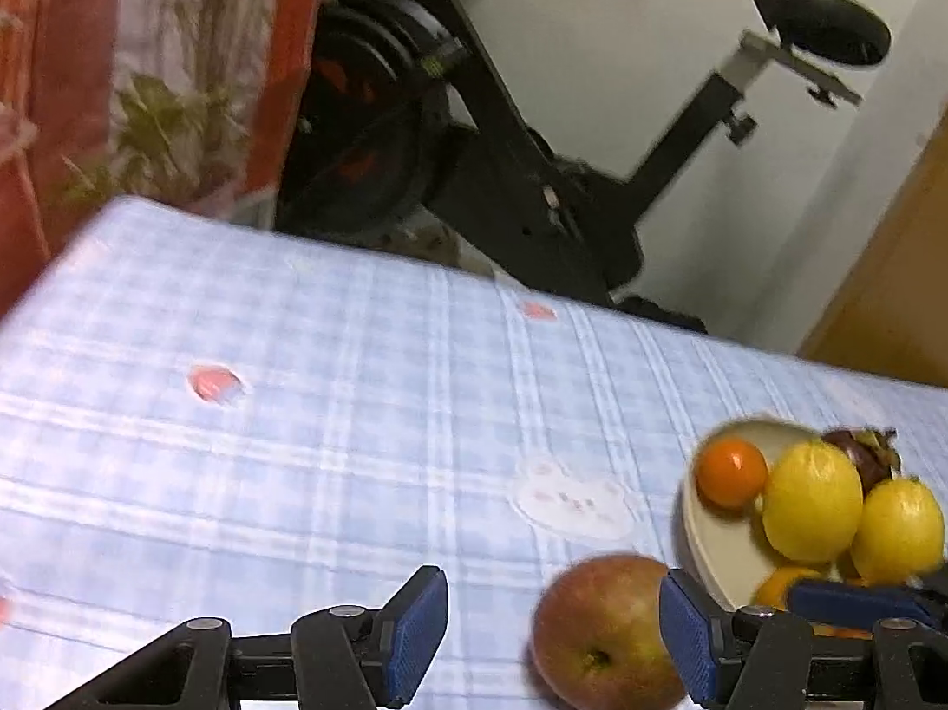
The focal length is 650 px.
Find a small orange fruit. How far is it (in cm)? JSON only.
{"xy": [728, 470], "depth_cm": 31.2}
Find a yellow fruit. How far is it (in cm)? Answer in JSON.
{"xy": [810, 513], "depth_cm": 28.5}
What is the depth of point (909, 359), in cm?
65.4
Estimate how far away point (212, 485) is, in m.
0.242
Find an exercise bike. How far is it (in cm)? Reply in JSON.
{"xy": [381, 149], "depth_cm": 102.0}
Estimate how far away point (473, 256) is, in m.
1.278
